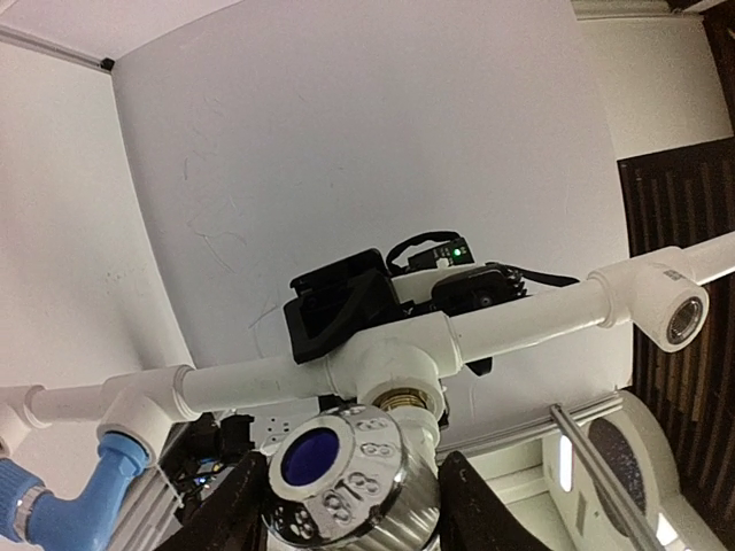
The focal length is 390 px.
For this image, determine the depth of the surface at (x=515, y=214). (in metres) roughly 0.699 m
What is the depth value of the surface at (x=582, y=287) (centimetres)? roughly 18.2 cm
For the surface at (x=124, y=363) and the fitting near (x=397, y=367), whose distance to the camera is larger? the surface at (x=124, y=363)
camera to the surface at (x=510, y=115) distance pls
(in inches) roughly 25.9 in
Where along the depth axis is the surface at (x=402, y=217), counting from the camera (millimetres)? roughly 714 mm
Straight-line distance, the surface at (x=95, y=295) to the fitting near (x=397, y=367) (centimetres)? roughly 56.0 cm
